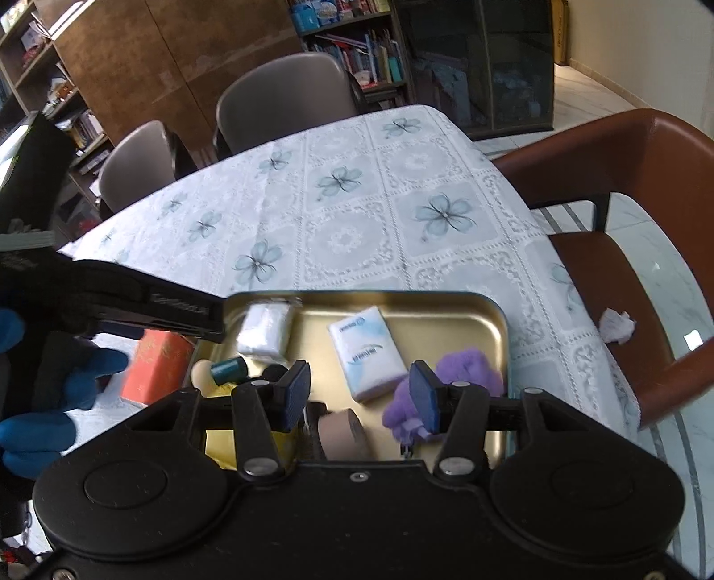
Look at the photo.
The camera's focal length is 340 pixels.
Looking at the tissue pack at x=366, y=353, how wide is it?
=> 5.0 cm
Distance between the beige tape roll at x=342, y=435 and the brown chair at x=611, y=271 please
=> 71.4 cm
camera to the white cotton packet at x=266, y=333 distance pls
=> 31.8 cm
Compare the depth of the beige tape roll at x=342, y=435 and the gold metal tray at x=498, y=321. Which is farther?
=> The gold metal tray
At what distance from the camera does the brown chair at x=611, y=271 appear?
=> 60.4 cm
